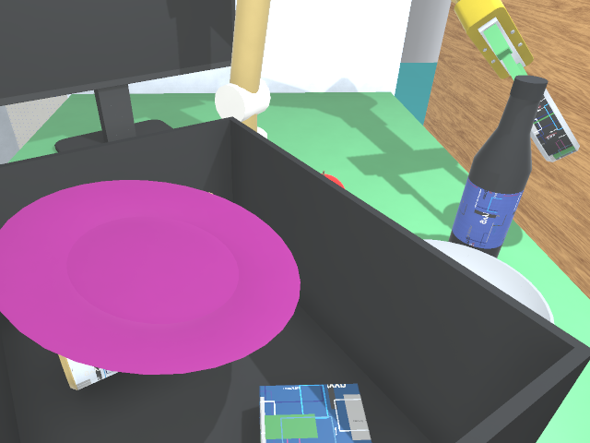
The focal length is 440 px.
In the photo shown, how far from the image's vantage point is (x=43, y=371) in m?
0.400

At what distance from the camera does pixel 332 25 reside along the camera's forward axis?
105.3 cm

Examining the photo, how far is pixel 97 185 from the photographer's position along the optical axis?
40.2 centimetres

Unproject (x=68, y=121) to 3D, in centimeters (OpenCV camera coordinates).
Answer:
(-48.5, -21.5, 91.4)

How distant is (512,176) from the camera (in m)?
0.486

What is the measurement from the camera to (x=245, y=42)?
69.2 centimetres

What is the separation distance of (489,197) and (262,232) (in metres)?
0.266

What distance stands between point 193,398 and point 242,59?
0.528 m

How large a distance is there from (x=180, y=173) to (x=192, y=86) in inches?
26.38

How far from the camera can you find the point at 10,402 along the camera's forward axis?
359 millimetres

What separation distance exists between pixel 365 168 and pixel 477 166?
299mm

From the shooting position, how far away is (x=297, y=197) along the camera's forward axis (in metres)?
0.431

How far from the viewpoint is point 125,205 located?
1.302 ft

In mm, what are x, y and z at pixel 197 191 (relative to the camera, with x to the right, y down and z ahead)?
(-99, -31, 443)

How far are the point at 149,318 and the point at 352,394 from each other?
0.182 metres

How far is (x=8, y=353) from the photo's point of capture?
41.4 centimetres

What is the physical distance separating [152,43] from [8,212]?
0.469m

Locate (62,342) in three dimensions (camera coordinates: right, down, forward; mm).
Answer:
(-137, 72, 251)
